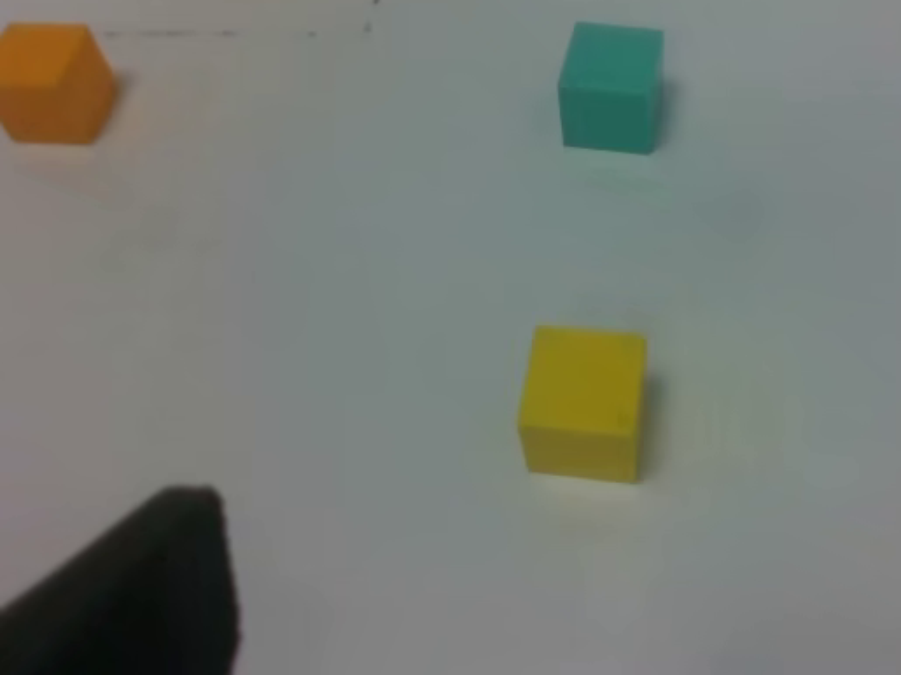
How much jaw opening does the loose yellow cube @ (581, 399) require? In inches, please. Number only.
1.5
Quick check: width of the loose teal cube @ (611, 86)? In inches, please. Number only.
1.6
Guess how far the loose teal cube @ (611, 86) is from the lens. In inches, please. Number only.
16.0
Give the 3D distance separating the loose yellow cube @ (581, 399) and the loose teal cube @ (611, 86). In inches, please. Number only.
5.5
